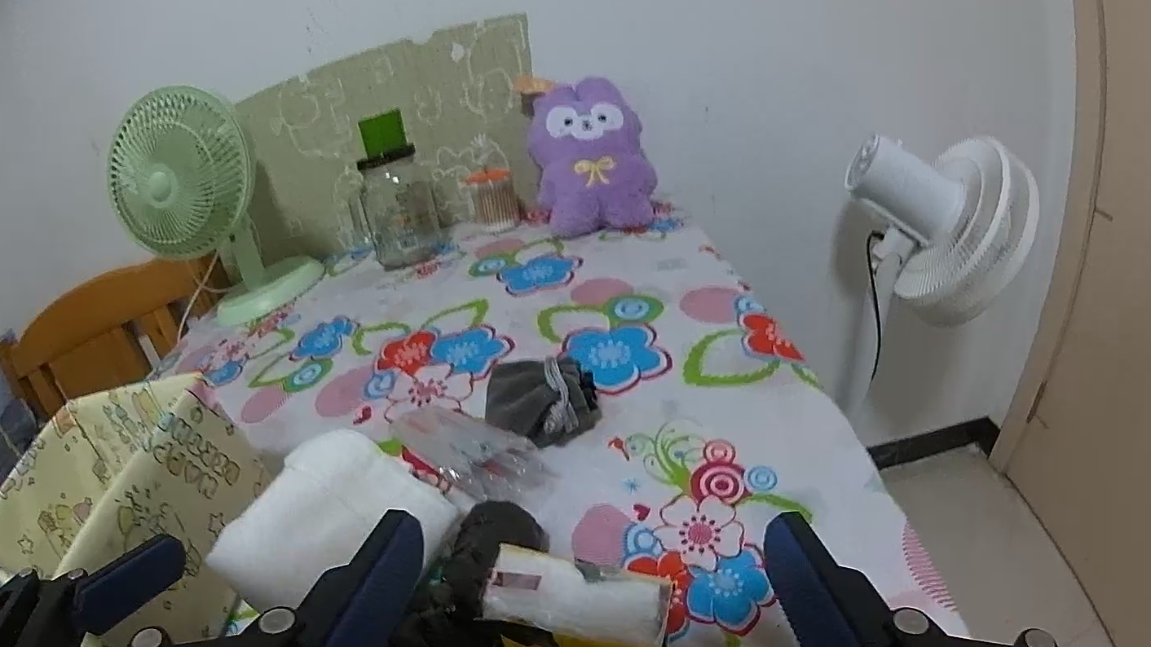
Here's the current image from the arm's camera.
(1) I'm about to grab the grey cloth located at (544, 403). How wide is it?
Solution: about 6 centimetres
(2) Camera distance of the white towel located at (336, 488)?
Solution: about 18 centimetres
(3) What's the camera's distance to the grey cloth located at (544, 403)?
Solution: about 26 centimetres
